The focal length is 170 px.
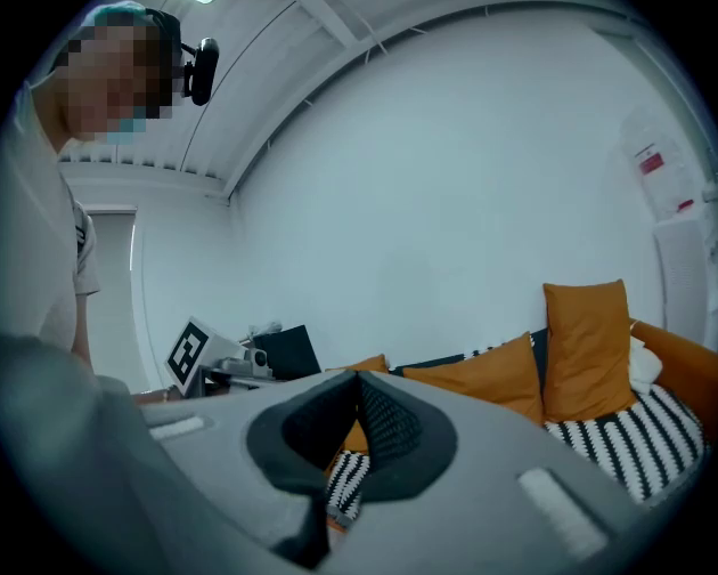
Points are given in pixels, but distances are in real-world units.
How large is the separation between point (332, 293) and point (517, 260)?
3.173 feet

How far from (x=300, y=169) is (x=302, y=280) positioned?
0.837 metres

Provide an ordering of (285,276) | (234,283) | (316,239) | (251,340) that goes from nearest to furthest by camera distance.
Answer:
(251,340) < (316,239) < (285,276) < (234,283)

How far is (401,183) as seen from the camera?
0.776 m

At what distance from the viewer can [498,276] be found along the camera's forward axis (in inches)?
23.92

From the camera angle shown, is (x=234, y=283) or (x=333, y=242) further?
(x=234, y=283)

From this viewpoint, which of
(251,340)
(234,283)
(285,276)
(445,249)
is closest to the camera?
(445,249)

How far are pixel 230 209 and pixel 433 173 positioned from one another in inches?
81.36

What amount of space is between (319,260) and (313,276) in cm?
11.5

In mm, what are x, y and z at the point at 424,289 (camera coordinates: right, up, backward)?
(307, -8, -776)

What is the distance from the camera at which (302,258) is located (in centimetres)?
114.6

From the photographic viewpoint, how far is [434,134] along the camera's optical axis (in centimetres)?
65.0

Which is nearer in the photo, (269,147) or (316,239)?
(316,239)

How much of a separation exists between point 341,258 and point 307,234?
0.331m

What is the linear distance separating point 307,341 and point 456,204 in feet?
3.994

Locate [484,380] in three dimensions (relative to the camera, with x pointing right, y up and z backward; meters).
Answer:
(0.448, -0.332, -0.491)

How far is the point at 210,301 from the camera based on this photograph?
124.1cm

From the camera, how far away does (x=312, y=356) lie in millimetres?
1171

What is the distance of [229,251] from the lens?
4.966 ft

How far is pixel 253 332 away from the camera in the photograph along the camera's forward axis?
92.2 cm

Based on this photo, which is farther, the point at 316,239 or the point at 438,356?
the point at 316,239

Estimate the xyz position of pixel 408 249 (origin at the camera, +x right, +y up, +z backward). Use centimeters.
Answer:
(23.8, 18.3, -79.8)

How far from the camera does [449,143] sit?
0.627 meters
